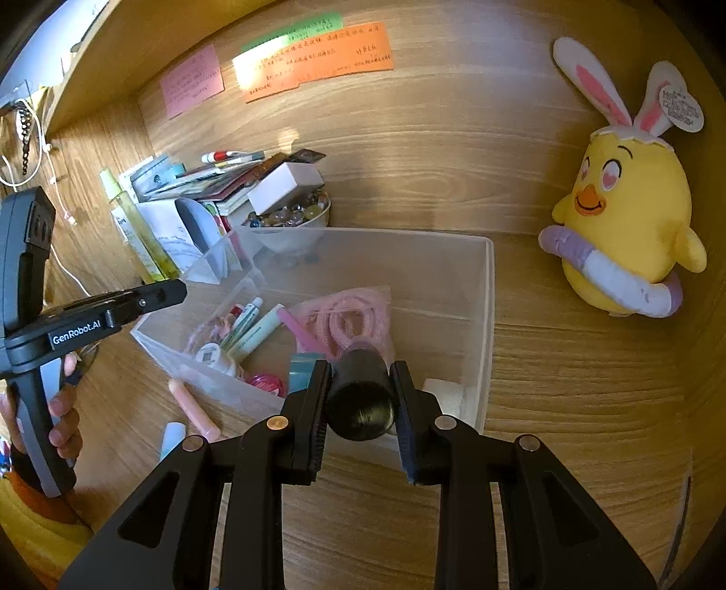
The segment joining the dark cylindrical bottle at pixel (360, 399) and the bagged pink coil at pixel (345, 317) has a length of 135 millimetres.
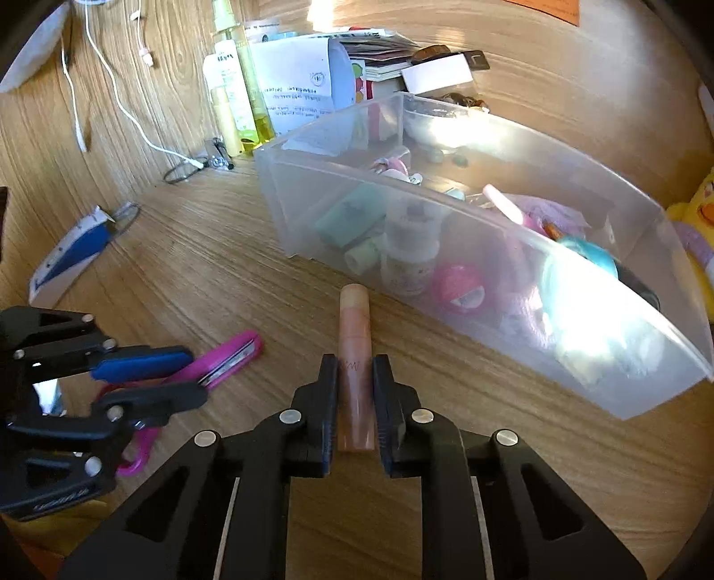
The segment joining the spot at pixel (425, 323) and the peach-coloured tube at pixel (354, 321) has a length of 41 millimetres.
